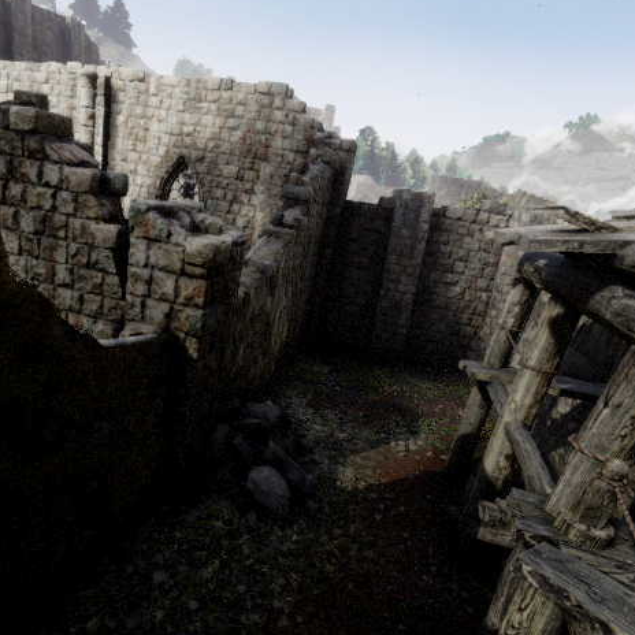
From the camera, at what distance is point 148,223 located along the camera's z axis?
631cm

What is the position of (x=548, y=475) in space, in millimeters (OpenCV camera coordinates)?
(2601, 1803, 5216)

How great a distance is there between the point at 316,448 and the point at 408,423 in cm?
322

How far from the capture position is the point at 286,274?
1218cm

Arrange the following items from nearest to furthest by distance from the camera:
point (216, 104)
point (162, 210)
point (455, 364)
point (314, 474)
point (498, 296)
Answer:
1. point (162, 210)
2. point (314, 474)
3. point (216, 104)
4. point (498, 296)
5. point (455, 364)

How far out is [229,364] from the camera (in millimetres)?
8849

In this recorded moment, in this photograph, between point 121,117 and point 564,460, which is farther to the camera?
point 121,117

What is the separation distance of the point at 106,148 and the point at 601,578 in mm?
19087

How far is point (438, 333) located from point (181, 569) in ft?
45.3

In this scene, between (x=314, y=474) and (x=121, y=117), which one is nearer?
(x=314, y=474)

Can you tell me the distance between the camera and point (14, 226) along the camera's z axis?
7228 mm

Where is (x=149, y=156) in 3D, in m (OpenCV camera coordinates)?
(-6.58, -6.26, 16.60)

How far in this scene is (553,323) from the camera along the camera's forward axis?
243 inches

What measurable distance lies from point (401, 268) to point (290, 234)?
6230 mm

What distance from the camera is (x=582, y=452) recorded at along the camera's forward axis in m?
4.25

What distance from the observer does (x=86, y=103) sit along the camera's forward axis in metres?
16.1

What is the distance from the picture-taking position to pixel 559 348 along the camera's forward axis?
6222 mm

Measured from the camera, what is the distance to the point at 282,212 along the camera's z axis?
41.4 ft

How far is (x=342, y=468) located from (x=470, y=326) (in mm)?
10348

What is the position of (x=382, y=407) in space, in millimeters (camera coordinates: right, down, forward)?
(1816, 2586, 12818)

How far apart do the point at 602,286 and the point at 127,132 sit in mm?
17154

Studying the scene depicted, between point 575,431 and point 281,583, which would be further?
point 575,431

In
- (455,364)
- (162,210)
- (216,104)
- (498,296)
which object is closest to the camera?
(162,210)
